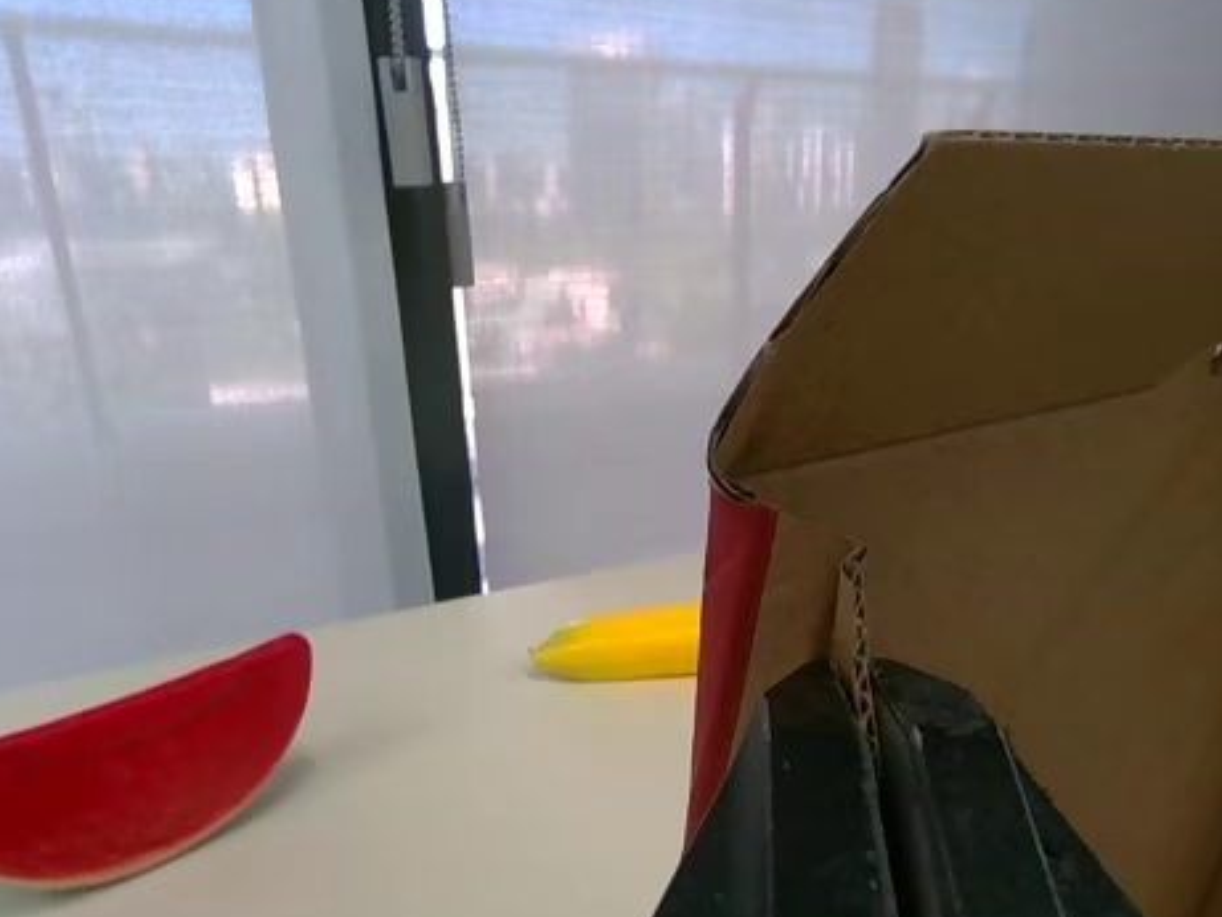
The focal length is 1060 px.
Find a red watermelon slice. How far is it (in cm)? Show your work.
Pixel: (112, 769)
Edge pixels: (98, 707), (153, 864)
Span in pixels = √((153 - 98)² + (864 - 707)²) = 166 px
Physical span ≈ 6.3 cm
Distance = focal length · physical span / span in pixels = 1060 · 6.3 / 166 = 40.2 cm
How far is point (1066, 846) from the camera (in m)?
0.068
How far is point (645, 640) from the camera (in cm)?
54.2
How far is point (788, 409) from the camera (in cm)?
9.3
